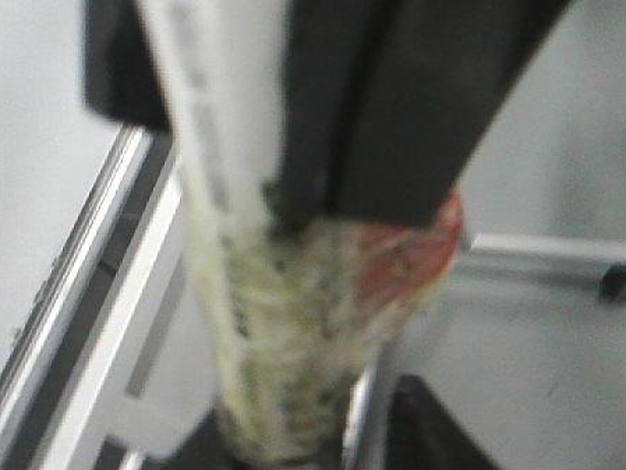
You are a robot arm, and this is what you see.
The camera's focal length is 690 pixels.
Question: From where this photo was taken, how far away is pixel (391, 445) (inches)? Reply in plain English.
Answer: 4.3 inches from the camera.

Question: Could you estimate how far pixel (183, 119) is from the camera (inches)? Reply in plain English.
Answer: That's 2.4 inches.

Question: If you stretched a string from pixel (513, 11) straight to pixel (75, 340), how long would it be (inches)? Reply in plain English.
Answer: About 12.2 inches.

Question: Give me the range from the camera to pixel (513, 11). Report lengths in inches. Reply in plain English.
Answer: Roughly 2.4 inches.

